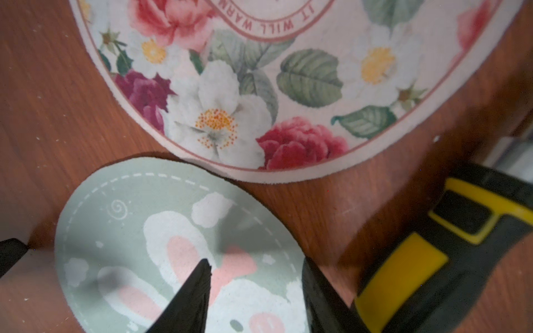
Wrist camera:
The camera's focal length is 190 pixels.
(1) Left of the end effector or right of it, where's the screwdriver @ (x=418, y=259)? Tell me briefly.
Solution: Right, as far as I can tell.
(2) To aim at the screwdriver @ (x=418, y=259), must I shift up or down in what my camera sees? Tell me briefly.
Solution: Looks like up.
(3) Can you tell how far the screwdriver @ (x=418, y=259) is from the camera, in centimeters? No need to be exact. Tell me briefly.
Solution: 7 cm from the camera.
